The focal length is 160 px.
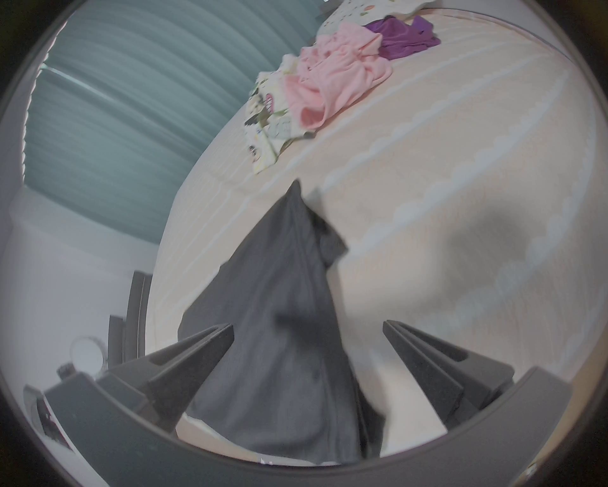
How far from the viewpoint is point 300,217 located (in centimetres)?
14.4

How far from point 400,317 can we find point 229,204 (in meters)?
0.311

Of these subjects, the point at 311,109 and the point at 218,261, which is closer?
the point at 311,109

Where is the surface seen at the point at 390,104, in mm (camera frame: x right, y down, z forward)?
(103, -165, 144)

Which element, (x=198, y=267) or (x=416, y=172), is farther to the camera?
(x=198, y=267)

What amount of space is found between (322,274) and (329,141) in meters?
0.161

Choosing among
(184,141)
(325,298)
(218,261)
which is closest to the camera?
(325,298)

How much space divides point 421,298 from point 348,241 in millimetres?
67

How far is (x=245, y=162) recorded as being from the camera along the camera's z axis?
0.319 meters

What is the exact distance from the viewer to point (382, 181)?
0.127m

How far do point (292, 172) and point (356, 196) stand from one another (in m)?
0.103

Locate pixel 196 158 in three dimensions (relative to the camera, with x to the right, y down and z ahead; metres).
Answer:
(-1.024, -0.812, 1.288)

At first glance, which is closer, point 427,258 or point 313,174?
point 427,258

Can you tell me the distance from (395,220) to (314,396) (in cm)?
14.4

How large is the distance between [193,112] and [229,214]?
4.765ft

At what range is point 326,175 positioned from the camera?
16.6cm

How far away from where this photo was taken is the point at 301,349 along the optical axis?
114mm

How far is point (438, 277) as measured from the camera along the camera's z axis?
0.083 m

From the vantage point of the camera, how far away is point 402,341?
0.218 ft

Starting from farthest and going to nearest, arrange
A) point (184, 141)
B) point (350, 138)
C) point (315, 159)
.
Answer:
1. point (184, 141)
2. point (315, 159)
3. point (350, 138)

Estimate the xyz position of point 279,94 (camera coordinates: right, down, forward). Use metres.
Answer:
(-0.038, -0.232, 0.199)

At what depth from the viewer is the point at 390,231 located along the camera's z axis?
0.111 metres

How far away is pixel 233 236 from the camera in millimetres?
241
